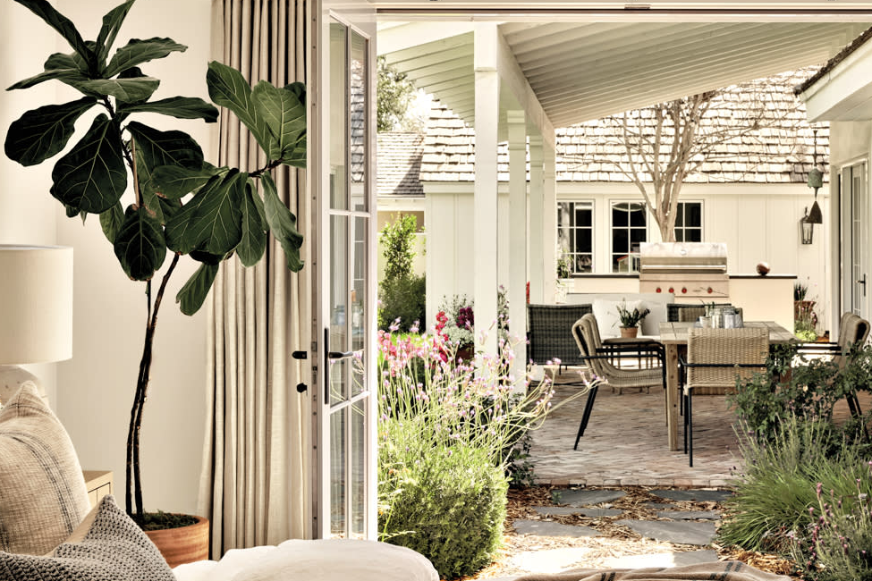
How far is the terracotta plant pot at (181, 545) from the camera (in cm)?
370.7
